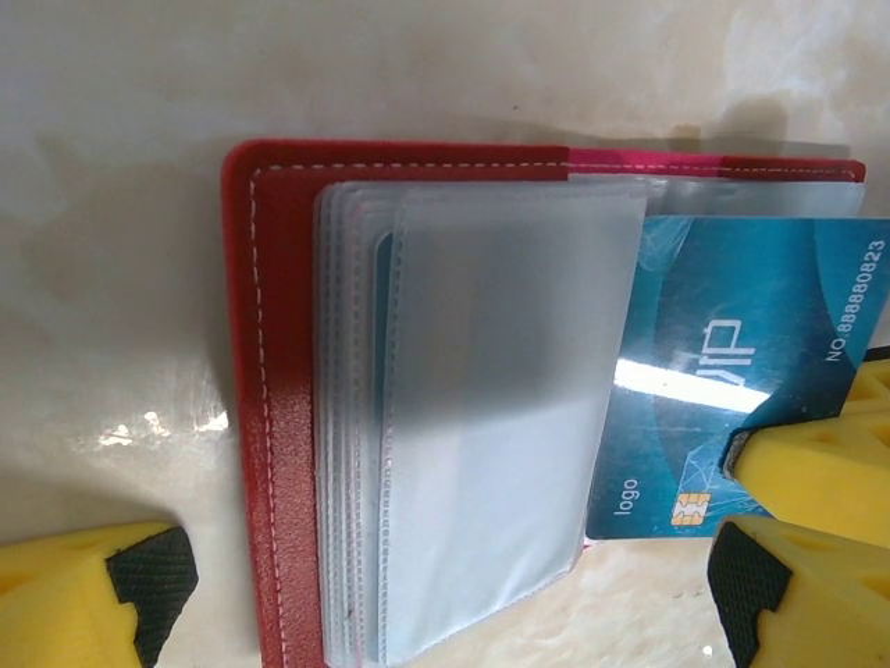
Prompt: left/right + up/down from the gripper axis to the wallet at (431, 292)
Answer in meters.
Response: 0.001 m to the left, then 0.042 m up

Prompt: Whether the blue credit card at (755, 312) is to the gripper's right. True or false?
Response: True

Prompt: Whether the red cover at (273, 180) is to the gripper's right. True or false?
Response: False

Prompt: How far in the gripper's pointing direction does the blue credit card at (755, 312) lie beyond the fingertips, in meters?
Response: 0.034 m

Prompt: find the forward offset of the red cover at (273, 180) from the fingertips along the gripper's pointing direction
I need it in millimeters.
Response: 8 mm

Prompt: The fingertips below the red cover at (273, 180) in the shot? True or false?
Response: True

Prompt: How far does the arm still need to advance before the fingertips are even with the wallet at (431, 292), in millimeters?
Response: 8 mm

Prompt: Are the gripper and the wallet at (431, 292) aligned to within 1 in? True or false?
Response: False

